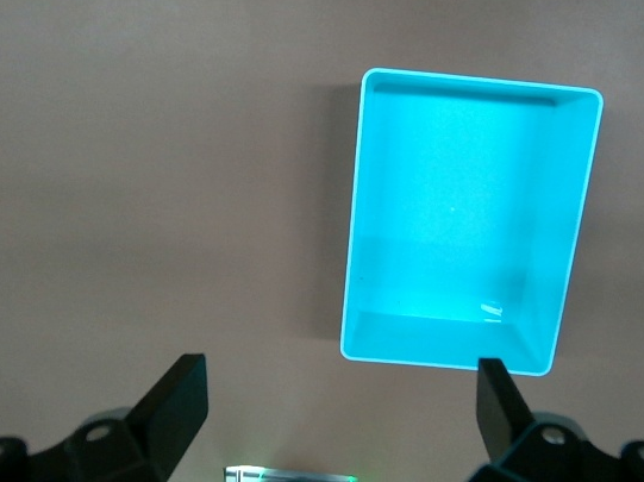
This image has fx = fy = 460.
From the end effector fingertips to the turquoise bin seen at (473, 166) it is 16.2 in.
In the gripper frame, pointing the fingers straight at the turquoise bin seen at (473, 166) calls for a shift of 5.0 in right and 2.1 in up.
